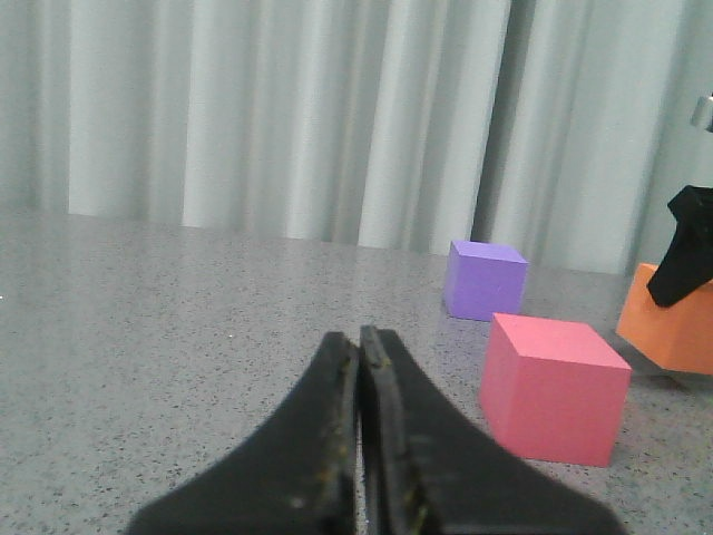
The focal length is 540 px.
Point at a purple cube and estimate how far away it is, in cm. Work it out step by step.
Location: (486, 273)
Edge pixels: (479, 319), (490, 244)
Span in the image = sqrt((490 - 479)**2 + (319 - 244)**2) = 76 px
True span ~ 7.4 cm
Depth = focal length * true span / span in the image = 540 * 7.4 / 76 = 52.6 cm
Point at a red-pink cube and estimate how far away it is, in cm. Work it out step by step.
Location: (555, 381)
Edge pixels: (483, 378), (624, 402)
Span in the image = sqrt((624 - 483)**2 + (402 - 378)**2) = 143 px
True span ~ 8.1 cm
Depth = focal length * true span / span in the image = 540 * 8.1 / 143 = 30.6 cm
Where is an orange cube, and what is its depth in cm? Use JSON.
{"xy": [674, 334], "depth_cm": 40.1}
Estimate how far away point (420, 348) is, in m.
0.43
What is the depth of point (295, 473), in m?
0.06
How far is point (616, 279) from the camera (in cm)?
69.5
